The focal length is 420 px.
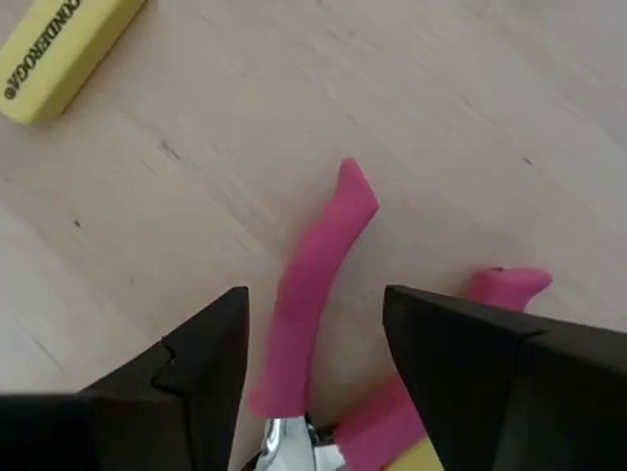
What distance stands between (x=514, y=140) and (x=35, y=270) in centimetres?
14.9

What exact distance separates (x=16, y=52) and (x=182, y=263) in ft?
0.255

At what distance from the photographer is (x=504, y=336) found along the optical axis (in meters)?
0.069

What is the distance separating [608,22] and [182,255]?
0.139m

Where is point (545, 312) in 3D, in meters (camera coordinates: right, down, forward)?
(0.066, 0.022, 0.127)

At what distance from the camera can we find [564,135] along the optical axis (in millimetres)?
126

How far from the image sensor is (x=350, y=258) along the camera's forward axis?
0.415 ft

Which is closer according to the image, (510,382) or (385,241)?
(510,382)

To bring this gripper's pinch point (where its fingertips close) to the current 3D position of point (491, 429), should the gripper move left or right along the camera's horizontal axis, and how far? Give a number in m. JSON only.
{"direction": "right", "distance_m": 0.025}

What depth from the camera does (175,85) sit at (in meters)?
0.125

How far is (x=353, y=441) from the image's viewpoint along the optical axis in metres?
0.121

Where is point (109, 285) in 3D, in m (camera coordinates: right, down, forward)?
(-0.063, 0.016, 0.126)

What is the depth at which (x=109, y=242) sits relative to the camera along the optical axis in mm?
126

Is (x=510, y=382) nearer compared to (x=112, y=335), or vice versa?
(x=510, y=382)

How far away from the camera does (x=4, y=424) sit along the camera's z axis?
3.4 cm

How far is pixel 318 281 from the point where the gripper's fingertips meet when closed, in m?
0.011

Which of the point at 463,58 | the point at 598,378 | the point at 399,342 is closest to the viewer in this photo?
the point at 598,378

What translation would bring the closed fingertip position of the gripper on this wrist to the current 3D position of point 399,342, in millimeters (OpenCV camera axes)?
(18, 7, -7)

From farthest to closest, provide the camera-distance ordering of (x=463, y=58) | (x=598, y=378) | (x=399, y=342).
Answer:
(x=463, y=58) > (x=399, y=342) > (x=598, y=378)

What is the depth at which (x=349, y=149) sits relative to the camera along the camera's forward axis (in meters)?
0.126

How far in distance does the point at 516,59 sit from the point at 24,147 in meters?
0.150

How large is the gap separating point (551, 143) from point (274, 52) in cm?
8.4

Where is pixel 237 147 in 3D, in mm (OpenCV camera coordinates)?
(-23, -26, 126)

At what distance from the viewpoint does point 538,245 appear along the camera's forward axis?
0.126 metres

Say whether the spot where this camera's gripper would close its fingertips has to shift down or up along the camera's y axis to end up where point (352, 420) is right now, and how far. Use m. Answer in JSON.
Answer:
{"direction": "down", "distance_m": 0.036}

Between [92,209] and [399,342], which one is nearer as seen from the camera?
[399,342]
